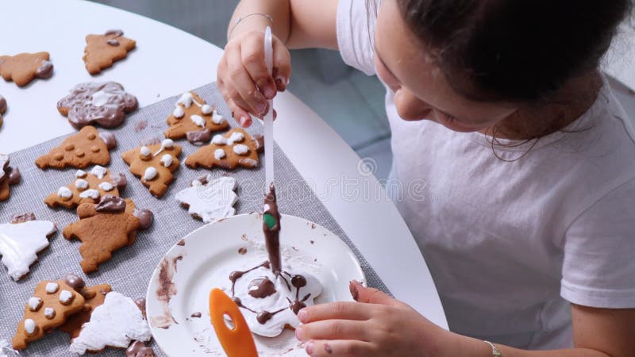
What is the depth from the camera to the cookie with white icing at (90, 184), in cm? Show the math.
Edges: (43, 200), (126, 177)
Physical span parallel to the image plane ≈ 12.8 cm
Apparent span = √((126 − 43)² + (200 − 177)²) = 86 px
Focal length ≈ 630 px
Distance = focal length × physical span / apparent span = 630 × 12.8 / 86 = 93.8 cm
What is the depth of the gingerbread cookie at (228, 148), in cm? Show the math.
Edges: (184, 161), (260, 161)
Physical span parallel to the image plane ≈ 12.0 cm
Apparent span = 260 − 184 = 76 px
Distance = focal length × physical span / apparent span = 630 × 12.0 / 76 = 99.5 cm
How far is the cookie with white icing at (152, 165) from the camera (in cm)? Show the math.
Edges: (123, 152), (164, 195)
Physical span parallel to the image plane ≈ 9.1 cm
Apparent span = √((164 − 123)² + (195 − 152)²) = 59 px
Distance = focal length × physical span / apparent span = 630 × 9.1 / 59 = 97.2 cm
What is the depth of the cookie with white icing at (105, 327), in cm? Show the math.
Edges: (72, 340), (150, 339)
Physical span parallel to the image plane ≈ 9.7 cm
Apparent span = √((150 − 72)² + (340 − 339)²) = 78 px
Distance = focal length × physical span / apparent span = 630 × 9.7 / 78 = 78.3 cm
